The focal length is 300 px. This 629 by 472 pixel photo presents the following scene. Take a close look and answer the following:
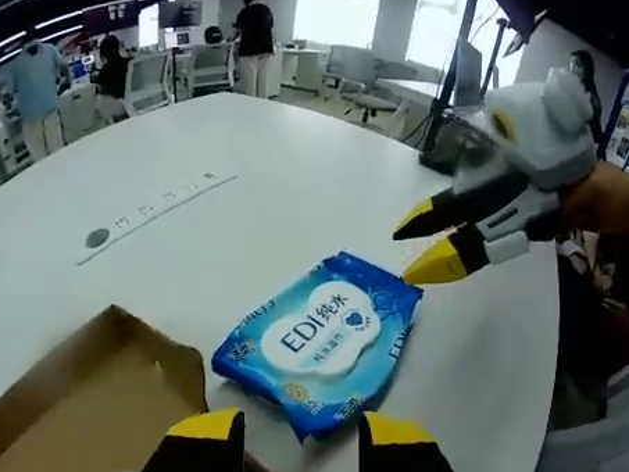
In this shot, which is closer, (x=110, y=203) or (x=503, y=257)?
(x=503, y=257)

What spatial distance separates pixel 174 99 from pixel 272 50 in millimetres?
1196

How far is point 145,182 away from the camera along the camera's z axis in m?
0.449

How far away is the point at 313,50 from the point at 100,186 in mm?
4245

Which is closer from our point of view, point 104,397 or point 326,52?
point 104,397

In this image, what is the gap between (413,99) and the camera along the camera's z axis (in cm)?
180.7

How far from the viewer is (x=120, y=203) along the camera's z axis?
397 mm

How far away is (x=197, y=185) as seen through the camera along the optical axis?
449mm

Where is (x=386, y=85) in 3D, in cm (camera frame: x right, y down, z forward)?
(52.2, -110.9, 188.4)

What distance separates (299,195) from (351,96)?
2.478 metres

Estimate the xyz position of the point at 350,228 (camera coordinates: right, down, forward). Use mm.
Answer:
(50, -11, 403)

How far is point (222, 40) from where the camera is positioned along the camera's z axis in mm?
2353

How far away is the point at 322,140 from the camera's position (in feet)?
2.141

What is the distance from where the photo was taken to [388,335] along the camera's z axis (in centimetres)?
22.8

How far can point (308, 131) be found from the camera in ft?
2.285

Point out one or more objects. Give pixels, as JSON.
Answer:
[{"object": "cardboard box", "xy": [53, 439]}]

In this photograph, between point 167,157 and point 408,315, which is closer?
point 408,315

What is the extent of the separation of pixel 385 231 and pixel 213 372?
293 millimetres
